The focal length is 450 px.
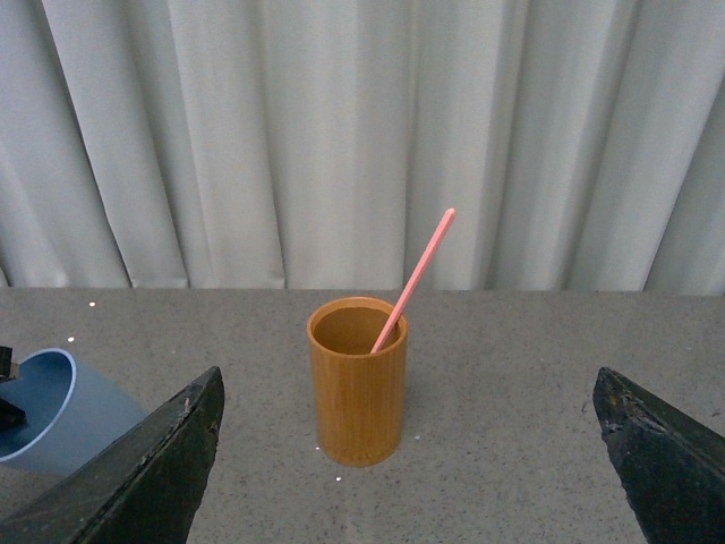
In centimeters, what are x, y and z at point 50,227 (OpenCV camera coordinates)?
(-42.4, -6.9, 60.7)

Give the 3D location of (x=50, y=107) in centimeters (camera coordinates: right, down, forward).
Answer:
(-36.6, -20.0, 52.3)

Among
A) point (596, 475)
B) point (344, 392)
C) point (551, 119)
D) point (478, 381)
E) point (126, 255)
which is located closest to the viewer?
point (344, 392)

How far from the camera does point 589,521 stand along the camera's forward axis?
0.36 metres

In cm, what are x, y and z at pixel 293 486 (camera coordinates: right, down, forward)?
(-5.9, 17.9, 38.5)

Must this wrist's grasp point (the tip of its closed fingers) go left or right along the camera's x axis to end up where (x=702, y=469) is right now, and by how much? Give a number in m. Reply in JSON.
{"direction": "right", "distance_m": 0.046}

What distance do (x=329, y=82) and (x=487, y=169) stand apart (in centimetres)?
22.0

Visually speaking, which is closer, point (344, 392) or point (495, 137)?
point (344, 392)

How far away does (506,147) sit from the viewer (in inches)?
23.52

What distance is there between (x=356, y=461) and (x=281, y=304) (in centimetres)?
27.4

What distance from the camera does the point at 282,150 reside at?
0.57m

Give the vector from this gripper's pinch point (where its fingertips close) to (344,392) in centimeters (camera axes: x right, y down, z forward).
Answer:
(-2.2, 6.8, 25.4)

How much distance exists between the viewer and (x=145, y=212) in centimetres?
58.6

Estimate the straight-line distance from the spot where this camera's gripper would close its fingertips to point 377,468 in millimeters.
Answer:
334

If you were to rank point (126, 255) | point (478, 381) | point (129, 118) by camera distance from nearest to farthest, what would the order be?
1. point (478, 381)
2. point (129, 118)
3. point (126, 255)

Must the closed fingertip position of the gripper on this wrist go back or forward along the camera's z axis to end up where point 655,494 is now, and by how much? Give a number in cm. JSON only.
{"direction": "back", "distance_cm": 1.9}

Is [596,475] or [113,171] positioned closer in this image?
[596,475]

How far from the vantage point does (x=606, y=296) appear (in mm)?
635

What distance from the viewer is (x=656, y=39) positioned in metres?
0.53

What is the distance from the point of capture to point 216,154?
540 mm

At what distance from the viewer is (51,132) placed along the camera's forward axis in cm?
53.5

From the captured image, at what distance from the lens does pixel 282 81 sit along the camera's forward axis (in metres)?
0.54

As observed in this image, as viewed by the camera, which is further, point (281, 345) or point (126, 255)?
point (126, 255)

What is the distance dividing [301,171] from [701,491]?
559mm

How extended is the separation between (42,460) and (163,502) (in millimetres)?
297

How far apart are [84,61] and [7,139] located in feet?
0.53

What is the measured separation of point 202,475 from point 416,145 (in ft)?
1.81
